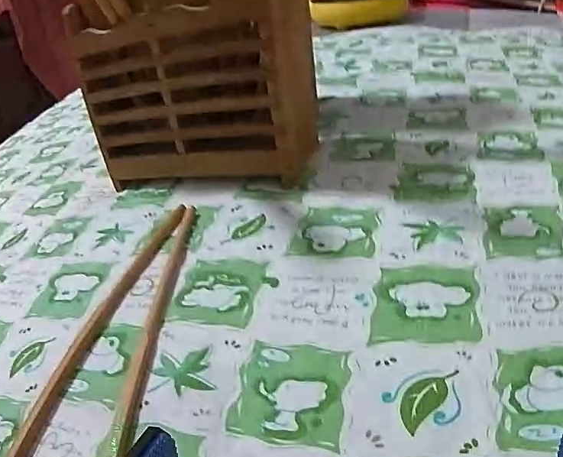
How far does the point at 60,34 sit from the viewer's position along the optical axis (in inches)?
64.15

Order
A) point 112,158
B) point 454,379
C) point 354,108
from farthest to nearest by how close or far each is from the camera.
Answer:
point 354,108, point 112,158, point 454,379

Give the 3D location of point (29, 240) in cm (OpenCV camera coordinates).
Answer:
(-18.1, 0.2, 30.2)

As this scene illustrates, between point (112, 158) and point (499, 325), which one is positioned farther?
point (112, 158)

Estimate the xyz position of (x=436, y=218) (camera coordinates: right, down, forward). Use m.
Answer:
(0.077, -0.006, 0.228)

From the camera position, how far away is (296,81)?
272 mm

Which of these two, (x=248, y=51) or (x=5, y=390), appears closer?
(x=5, y=390)

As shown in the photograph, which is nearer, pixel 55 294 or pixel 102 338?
pixel 102 338

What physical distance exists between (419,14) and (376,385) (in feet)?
2.226

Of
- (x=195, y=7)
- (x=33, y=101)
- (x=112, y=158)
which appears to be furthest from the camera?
(x=33, y=101)

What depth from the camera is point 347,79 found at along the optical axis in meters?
0.429

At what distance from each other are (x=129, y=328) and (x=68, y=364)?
0.112ft

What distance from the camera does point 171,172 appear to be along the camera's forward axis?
0.308 meters

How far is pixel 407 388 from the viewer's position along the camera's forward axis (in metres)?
0.153

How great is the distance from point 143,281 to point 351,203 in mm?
118

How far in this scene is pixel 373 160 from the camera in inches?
11.37

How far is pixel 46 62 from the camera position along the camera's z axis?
5.240ft

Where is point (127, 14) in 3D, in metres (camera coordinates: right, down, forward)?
(-0.098, -0.132, 0.258)

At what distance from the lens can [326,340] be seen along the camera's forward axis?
0.179m

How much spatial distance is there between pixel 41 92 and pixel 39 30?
10.58 inches

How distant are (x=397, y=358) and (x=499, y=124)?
0.219 meters

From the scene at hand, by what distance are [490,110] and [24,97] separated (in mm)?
2612

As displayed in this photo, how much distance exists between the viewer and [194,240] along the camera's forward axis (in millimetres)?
255
